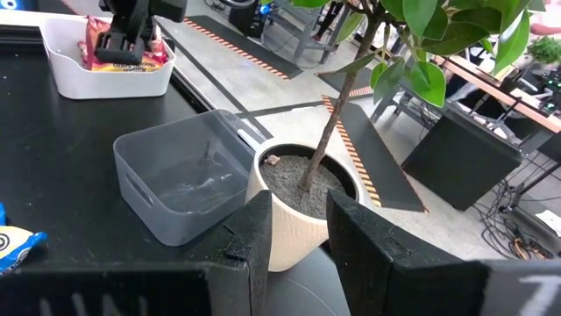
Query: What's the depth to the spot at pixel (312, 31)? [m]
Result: Maybe 3.242 metres.
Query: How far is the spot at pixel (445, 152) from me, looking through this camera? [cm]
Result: About 220.8 centimetres from the camera.
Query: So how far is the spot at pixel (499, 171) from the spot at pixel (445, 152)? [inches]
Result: They're about 14.4 inches apart.
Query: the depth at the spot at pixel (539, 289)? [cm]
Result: 3.5 centimetres, roughly.
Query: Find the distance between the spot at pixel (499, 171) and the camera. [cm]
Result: I'd say 204.1 centimetres.
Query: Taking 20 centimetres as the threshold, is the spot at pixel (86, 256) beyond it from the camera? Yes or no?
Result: Yes
